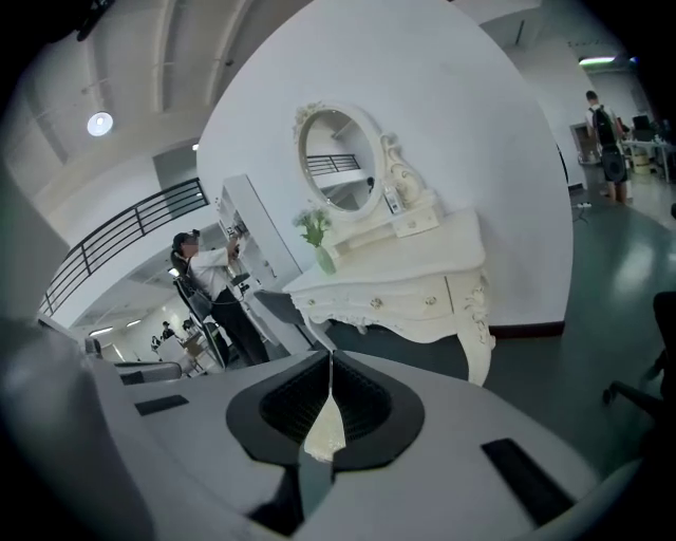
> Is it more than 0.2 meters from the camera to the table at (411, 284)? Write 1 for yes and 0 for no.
1
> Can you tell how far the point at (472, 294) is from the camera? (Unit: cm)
28.3 centimeters
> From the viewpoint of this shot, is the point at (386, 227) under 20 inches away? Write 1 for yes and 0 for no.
0
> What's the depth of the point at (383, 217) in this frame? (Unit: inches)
27.9 inches
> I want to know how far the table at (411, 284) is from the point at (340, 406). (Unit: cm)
32.8 centimeters
